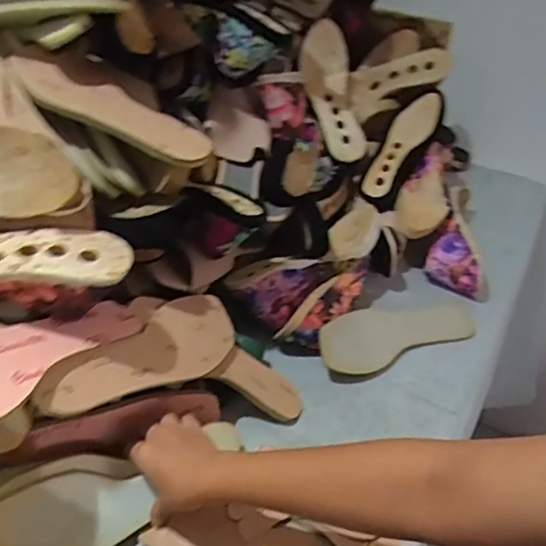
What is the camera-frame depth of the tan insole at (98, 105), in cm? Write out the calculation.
Opposite edges: (8, 60), (211, 151)
Real span across the view ≈ 22.2 cm
Span in pixels = sqrt((211 - 8)^2 + (151 - 60)^2) = 222 px
Focal length ≈ 560 px
Depth = focal length * real span / span in pixels = 560 * 22.2 / 222 = 56.0 cm
